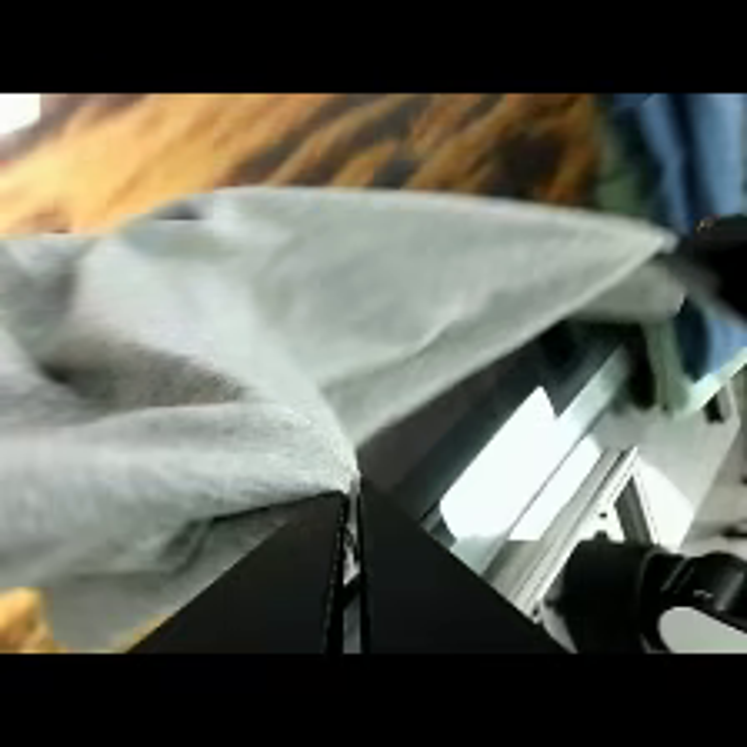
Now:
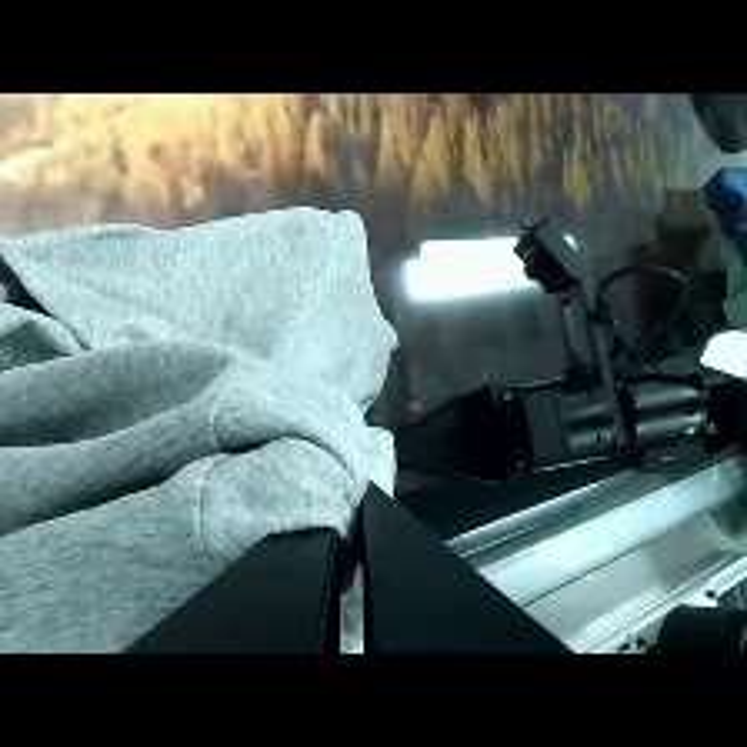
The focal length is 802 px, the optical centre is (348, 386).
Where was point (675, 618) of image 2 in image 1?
[576, 563]
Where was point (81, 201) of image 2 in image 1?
out of view
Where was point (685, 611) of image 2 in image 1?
[584, 552]
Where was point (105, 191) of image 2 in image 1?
out of view
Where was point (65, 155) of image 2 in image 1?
out of view
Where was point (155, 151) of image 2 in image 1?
out of view
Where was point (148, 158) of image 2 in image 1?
out of view
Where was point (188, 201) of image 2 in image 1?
out of view
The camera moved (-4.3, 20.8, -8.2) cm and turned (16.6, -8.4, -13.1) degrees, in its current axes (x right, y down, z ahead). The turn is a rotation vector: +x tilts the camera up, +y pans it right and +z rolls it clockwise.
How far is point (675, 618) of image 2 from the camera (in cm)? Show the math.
In image 1: (576, 563)
Lens distortion: small
Without the rotation = (576, 563) rotated by (-16.6, 8.4, 13.1) degrees = (664, 923)
Disparity in y = 923 - 618 = 305 px
Pixels from centre = 923 - 386 = 537 px
Depth = (focal length * move down - pixels from centre * move ahead) / disparity = (802 * 20.8 - 537 * (-8.2)) / 305 = (16681.6 - (-4403.4)) / 305 = 21085 / 305 = 69.1 cm
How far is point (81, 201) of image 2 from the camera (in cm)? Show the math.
In image 1: out of view, so can't triangulate
Depth by eye ≈ 42.9 cm
